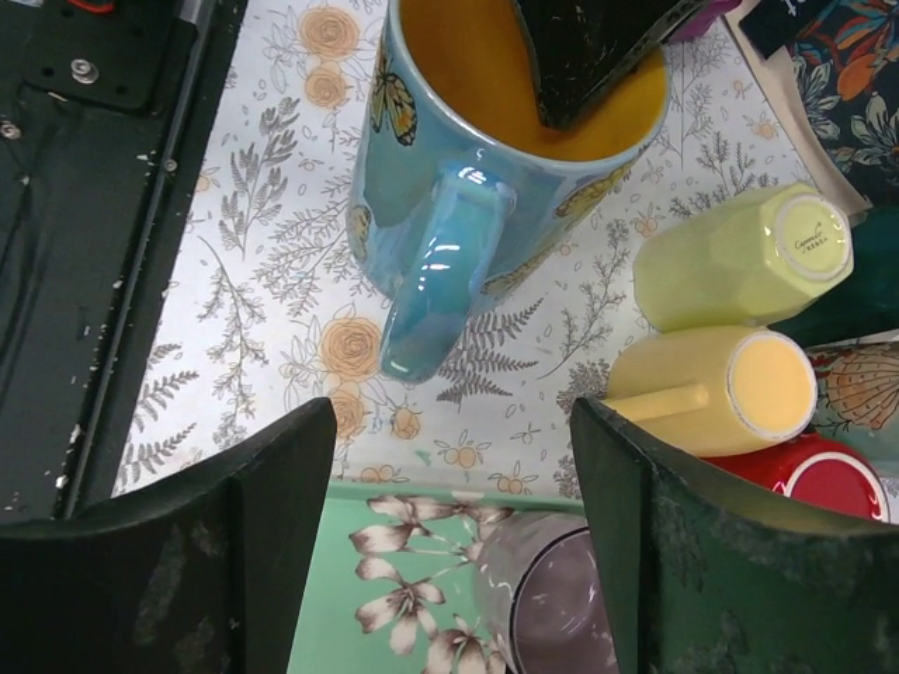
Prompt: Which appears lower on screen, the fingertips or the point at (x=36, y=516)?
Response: the point at (x=36, y=516)

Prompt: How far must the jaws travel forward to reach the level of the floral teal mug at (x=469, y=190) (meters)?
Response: 0.038

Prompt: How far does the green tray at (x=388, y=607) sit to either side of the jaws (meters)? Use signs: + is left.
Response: 0.037

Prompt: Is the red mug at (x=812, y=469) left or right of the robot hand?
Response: right

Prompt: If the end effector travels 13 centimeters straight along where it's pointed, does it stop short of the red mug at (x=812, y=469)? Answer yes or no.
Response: no

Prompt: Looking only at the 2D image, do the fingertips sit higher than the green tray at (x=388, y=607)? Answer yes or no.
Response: yes

